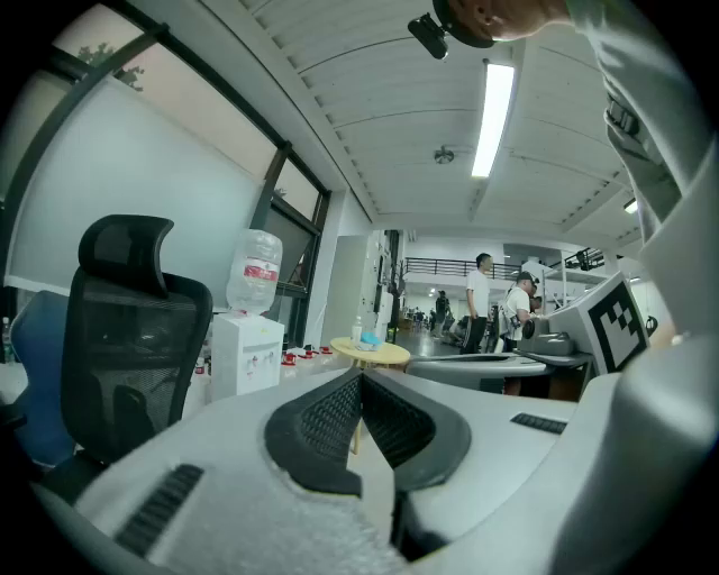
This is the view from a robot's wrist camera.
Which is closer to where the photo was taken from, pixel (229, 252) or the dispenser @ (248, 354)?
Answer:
the dispenser @ (248, 354)
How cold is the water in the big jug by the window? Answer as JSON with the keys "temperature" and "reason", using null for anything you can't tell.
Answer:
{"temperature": null, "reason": "The water's temperature can't be told from a photo."}
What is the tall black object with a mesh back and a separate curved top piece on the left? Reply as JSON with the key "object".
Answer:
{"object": "office chair with a headrest"}
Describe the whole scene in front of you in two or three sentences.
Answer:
You are in a bright indoor workspace with a white ceiling, strip lights and large windows on the left. A black mesh chair, a water cooler and a small round yellowish table stand nearby, with the black jaws of a gripper in the foreground. Several people are standing further back in the room, and someone's arm reaches in at the upper right.
